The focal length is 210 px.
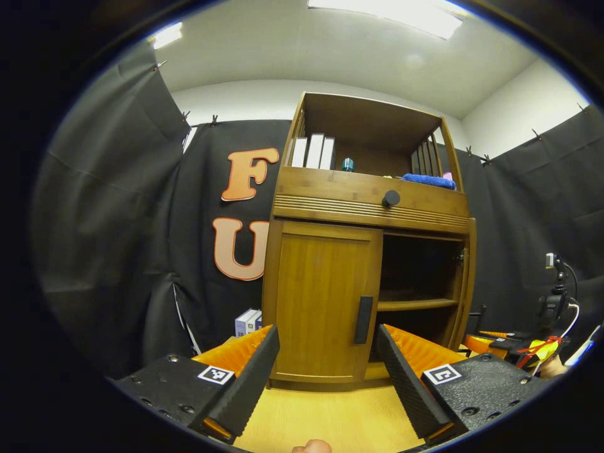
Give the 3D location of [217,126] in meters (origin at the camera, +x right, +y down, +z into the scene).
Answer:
(-0.550, -0.699, 1.030)

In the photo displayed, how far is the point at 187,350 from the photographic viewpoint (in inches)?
29.69

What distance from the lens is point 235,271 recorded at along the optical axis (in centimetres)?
89.7

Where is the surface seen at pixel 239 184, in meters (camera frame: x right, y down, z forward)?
(-0.312, -0.234, 0.938)

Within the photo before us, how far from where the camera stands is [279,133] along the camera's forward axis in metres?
0.998

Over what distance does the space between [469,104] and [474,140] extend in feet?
1.856

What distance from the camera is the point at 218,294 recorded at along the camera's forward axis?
907mm

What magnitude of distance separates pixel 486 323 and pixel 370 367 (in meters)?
0.944

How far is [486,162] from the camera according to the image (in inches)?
34.15

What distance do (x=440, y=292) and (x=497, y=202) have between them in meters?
0.867

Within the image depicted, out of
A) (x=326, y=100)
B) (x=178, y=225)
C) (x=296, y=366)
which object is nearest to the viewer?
(x=296, y=366)

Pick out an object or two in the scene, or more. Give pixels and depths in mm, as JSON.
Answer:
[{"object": "wooden shoe cabinet", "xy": [369, 201], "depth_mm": 474}, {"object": "dark vertical handle", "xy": [363, 319], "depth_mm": 400}, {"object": "shelf", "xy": [416, 304], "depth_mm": 449}, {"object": "blue cloth", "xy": [429, 181], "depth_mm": 501}]

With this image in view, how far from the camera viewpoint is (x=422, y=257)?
689 millimetres

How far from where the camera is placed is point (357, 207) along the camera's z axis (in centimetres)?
47.2

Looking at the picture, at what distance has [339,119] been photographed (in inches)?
30.19

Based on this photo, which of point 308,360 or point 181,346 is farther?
point 181,346

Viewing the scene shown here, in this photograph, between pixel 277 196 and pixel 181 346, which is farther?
pixel 181 346

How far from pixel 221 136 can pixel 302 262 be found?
1005mm
